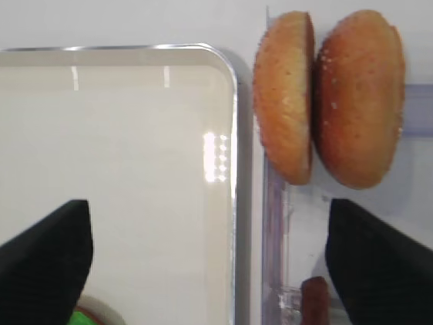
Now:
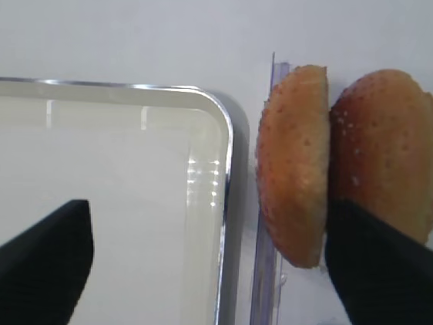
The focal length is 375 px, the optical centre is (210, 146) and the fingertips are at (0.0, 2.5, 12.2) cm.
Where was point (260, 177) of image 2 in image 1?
[255, 109]
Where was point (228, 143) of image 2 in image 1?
[233, 92]
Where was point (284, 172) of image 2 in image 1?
[272, 99]
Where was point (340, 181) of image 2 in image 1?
[323, 109]
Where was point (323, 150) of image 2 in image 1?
[301, 78]
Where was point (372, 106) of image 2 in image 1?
[346, 41]
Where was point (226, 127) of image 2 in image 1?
[230, 78]
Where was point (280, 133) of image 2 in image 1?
[267, 68]
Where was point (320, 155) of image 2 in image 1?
[300, 82]
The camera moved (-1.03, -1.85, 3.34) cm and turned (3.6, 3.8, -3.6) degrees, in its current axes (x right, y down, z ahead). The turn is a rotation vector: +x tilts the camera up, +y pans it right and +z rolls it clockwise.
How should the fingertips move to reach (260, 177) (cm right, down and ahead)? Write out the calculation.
Same point in image 1: (255, 109)
Lens distortion: small
Without the rotation = (255, 109) rotated by (-3.6, -3.8, 3.6) degrees = (231, 135)
Parallax in y = 135 - 177 = -42 px
Pixels from centre = 135 - 146 = -11 px
Depth = (focal length * move down - pixels from centre * move ahead) / parallax = (375 * (-1.85) - (-11) * 3.34) / (-42) = (-693.75 - (-36.74)) / (-42) = -657.01 / (-42) = 15.6 cm
Right of the camera = (x - centre x) * depth / focal length = (260 - 210) * 15.6 / 375 = 2.1 cm
Down from the camera = (y - centre y) * depth / focal length = (177 - 146) * 15.6 / 375 = 1.3 cm
From the fingertips = (right, down, depth) - fingertips = (2.1, 1.3, 15.6) - (0.0, 2.5, 12.2) = (2.1, -1.2, 3.4) cm
Would closing now pinch that exact spot? no
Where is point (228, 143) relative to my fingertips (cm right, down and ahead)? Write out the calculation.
Same point in image 1: (233, 92)
Lens distortion: small
Without the rotation = (233, 92) rotated by (-3.6, -3.8, 3.6) degrees = (211, 117)
Parallax in y = 117 - 143 = -26 px
Pixels from centre = 117 - 146 = -29 px
Depth = (focal length * move down - pixels from centre * move ahead) / parallax = (375 * (-1.85) - (-29) * 3.34) / (-26) = (-693.75 - (-96.86)) / (-26) = -596.89 / (-26) = 23.0 cm
Right of the camera = (x - centre x) * depth / focal length = (228 - 210) * 23.0 / 375 = 1.1 cm
Down from the camera = (y - centre y) * depth / focal length = (143 - 146) * 23.0 / 375 = -0.2 cm
From the fingertips = (right, down, depth) - fingertips = (1.1, -0.2, 23.0) - (0.0, 2.5, 12.2) = (1.1, -2.7, 10.8) cm
Would closing now pinch that exact spot? no
